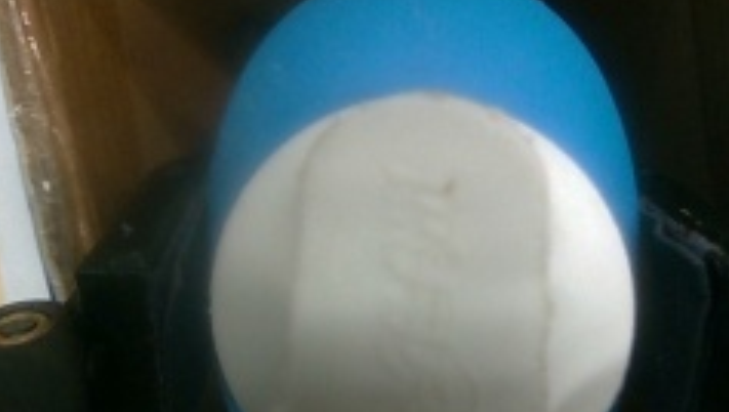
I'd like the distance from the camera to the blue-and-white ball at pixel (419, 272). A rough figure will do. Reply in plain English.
Roughly 67 millimetres from the viewpoint.
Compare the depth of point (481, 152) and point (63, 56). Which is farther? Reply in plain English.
That's point (63, 56).
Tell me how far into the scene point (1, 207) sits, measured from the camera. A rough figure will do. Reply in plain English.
It's about 277 millimetres away.
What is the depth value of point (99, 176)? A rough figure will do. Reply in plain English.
Roughly 82 millimetres.
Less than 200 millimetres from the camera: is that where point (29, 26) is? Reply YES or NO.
YES
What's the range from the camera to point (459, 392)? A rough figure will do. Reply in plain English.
Depth: 68 millimetres.
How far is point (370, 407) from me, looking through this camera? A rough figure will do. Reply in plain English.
Depth: 68 millimetres.
